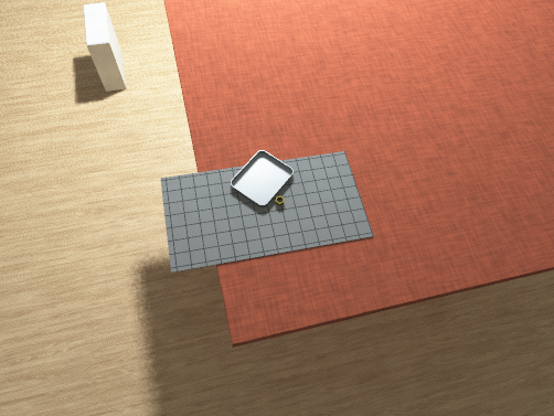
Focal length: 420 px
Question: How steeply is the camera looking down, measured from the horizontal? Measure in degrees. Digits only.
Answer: 62

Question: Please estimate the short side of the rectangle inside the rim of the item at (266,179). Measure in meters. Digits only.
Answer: 0.097

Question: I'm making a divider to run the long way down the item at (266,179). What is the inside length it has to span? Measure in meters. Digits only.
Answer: 0.121

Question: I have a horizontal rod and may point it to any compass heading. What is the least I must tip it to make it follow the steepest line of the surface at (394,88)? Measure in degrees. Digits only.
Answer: 0

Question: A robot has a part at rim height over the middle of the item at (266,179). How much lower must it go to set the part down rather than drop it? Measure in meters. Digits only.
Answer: 0.010

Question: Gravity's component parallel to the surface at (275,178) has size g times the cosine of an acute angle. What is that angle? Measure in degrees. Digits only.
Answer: 90

